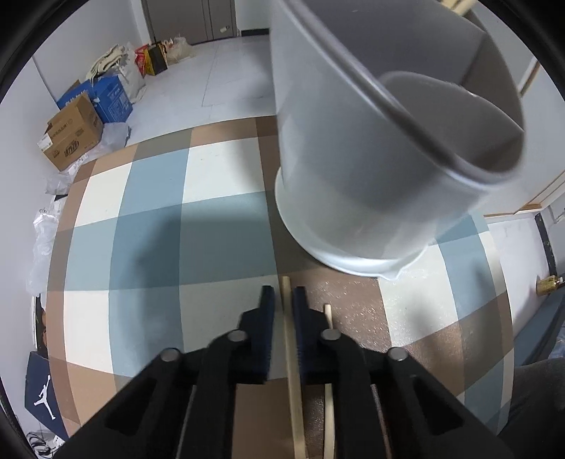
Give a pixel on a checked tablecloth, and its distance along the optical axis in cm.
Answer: (x=148, y=219), 14.5cm
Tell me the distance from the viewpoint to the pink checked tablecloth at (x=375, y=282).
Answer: No pink checked tablecloth in view.
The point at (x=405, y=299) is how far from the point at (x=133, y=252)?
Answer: About 19.6cm.
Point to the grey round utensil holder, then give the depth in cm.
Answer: (x=353, y=159), 5.2cm
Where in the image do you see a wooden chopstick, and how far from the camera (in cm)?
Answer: (x=295, y=395), 10.3cm
